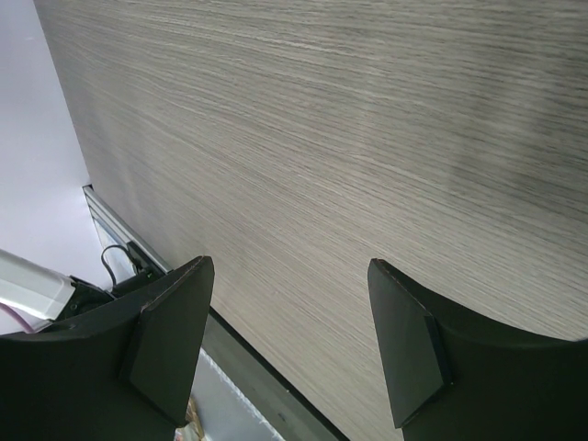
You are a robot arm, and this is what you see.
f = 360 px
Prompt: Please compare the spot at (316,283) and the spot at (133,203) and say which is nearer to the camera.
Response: spot at (316,283)

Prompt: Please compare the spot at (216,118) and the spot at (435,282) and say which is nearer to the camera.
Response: spot at (435,282)

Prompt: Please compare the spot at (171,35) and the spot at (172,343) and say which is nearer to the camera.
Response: spot at (172,343)

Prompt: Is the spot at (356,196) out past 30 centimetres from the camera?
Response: No.

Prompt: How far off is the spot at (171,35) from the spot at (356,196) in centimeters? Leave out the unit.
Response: 20.8

